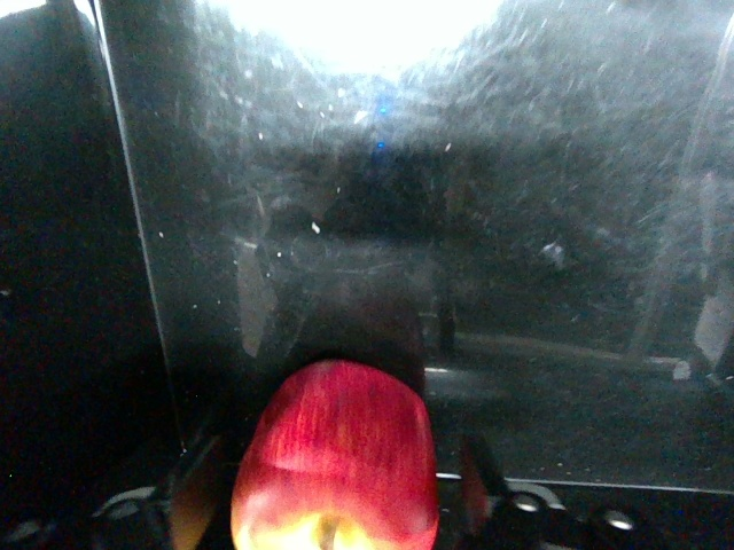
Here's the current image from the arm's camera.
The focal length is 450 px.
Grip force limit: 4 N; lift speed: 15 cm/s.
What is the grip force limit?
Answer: The grip force limit is 4 N.
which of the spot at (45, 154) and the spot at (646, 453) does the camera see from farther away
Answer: spot at (646, 453)
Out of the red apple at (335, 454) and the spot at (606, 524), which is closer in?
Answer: spot at (606, 524)
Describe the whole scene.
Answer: A red apple with a yellow patch around its stem sits at the bottom of the view, between dark gripper parts. Behind it is a dark, shiny, scuffed surface with small pale specks. A bright light glares off the top of that surface.
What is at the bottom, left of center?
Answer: A red and yellow apple
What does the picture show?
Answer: The picture shows a red apple near a robot gripper, against a dark, glossy, scratched surface.
